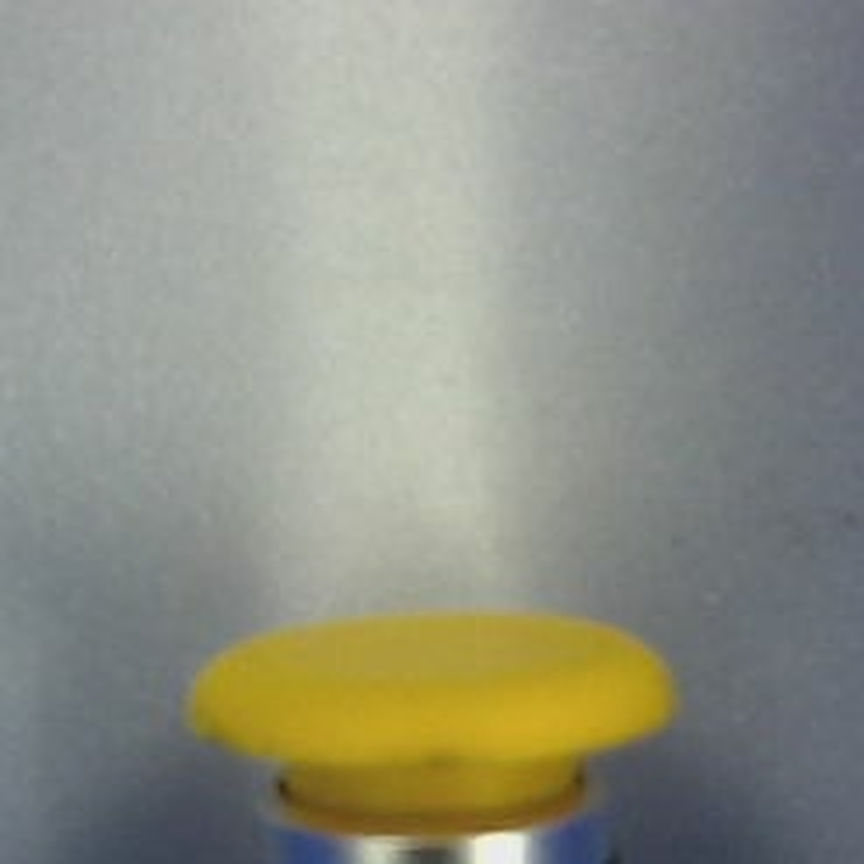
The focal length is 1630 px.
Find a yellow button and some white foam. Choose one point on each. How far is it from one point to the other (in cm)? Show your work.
Yellow button: pixel (428, 718), depth ≈ 13.1 cm
White foam: pixel (134, 194), depth ≈ 15.3 cm
Difference in the image plane ≈ 5.4 cm
Depth difference = 15.3 − 13.1 = 2.2 cm
Distance = √(difference in the image plane² + depth difference²) = √(5.4² + 2.2²) = 5.8 cm
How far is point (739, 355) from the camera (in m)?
0.15
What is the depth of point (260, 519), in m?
0.15
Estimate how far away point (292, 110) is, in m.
0.15
